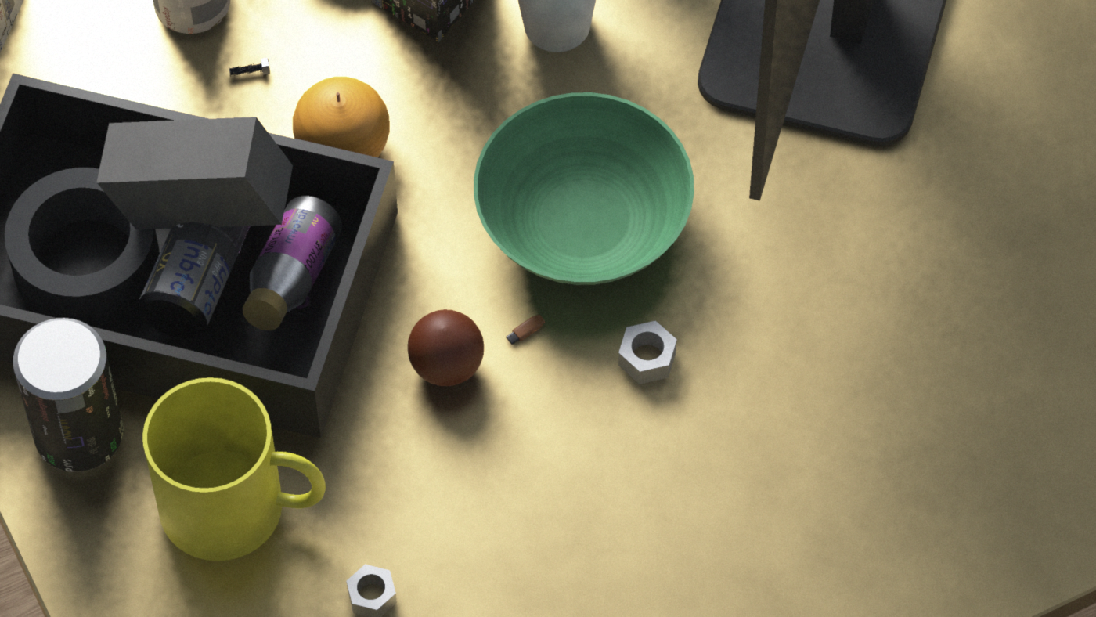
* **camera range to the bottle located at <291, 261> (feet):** 8.9
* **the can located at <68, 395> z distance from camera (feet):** 8.6
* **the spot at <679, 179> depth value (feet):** 9.2
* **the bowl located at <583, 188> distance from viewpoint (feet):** 9.3
